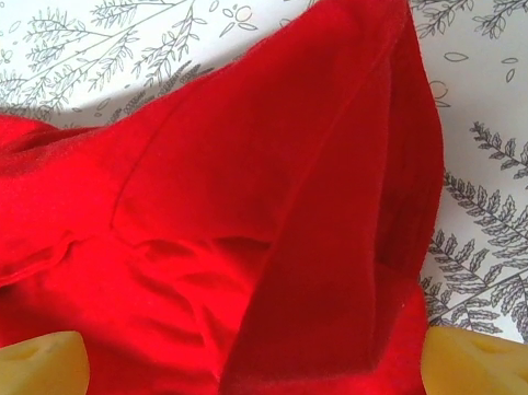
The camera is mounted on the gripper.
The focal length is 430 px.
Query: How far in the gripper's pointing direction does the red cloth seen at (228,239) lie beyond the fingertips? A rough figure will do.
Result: 0.07 m
